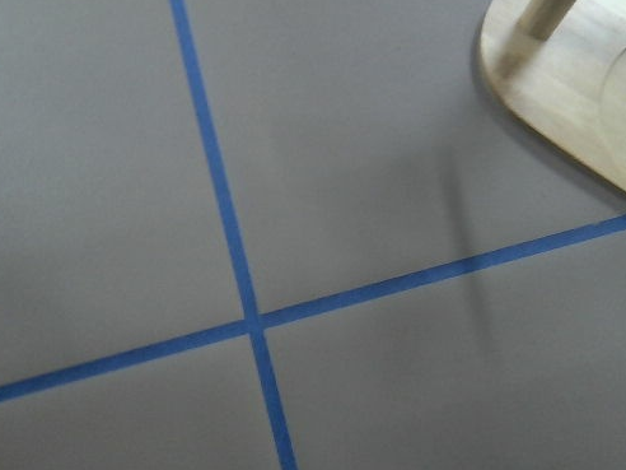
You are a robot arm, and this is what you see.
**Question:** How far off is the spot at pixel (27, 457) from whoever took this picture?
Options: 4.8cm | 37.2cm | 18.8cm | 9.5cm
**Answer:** 37.2cm

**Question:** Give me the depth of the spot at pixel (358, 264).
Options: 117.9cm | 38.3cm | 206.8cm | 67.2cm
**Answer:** 38.3cm

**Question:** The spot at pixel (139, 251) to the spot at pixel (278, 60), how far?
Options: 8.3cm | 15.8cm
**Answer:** 15.8cm

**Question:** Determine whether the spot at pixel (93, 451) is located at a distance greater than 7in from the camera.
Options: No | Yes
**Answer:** Yes

